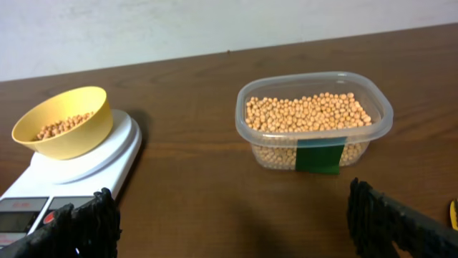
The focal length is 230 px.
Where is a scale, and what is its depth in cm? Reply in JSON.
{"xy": [58, 183], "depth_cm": 29.0}
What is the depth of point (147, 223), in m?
0.256
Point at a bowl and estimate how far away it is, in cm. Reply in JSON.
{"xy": [84, 99], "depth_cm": 34.9}
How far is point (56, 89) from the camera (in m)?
0.572
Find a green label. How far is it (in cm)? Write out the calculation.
Pixel: (317, 158)
Opposite edges: (296, 155), (340, 155)
Size in pixels = 340 - 296 = 44 px
Actual size ≈ 4.6 cm
Distance from the camera = focal length × actual size / size in pixels = 230 × 4.6 / 44 = 24.0 cm
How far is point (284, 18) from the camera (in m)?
0.524
